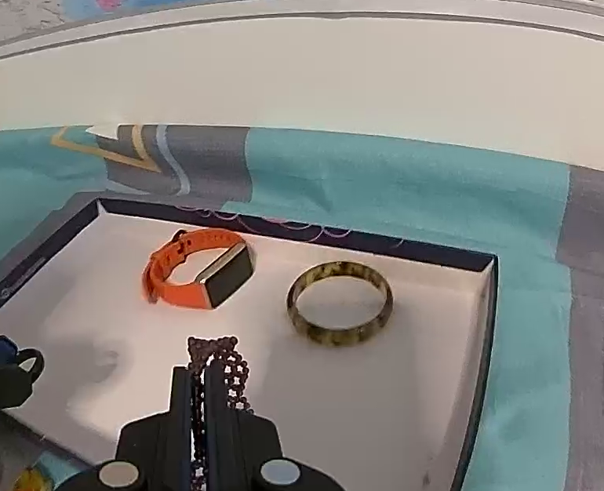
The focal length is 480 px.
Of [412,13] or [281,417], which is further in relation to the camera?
[412,13]

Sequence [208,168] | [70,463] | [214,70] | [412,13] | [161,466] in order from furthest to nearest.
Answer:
1. [208,168]
2. [214,70]
3. [412,13]
4. [70,463]
5. [161,466]

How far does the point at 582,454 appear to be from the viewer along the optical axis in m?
0.186

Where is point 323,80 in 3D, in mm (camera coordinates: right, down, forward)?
(20, -124, 350)

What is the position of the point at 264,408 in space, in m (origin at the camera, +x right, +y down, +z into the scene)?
(-0.017, 0.081, 0.229)

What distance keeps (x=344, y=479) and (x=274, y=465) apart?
0.135 meters

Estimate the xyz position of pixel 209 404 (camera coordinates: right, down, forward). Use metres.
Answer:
(-0.019, 0.035, 0.099)

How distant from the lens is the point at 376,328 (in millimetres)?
261

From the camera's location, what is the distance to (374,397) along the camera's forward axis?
230 mm

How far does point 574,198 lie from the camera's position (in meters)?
0.302

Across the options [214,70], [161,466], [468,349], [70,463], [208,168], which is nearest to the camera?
[161,466]

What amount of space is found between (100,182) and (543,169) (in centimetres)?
41.5

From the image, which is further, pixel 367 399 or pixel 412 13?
pixel 412 13

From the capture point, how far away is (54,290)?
305mm

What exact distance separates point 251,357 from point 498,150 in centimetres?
22.7

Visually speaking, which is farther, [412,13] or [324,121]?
[324,121]

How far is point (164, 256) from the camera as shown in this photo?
0.310 m

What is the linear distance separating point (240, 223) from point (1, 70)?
0.391m

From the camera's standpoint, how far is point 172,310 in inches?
11.36

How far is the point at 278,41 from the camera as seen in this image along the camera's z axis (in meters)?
0.343

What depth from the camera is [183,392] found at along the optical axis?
10.2 centimetres

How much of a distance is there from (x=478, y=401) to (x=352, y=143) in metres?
0.222

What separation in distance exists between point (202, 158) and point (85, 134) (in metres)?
0.143
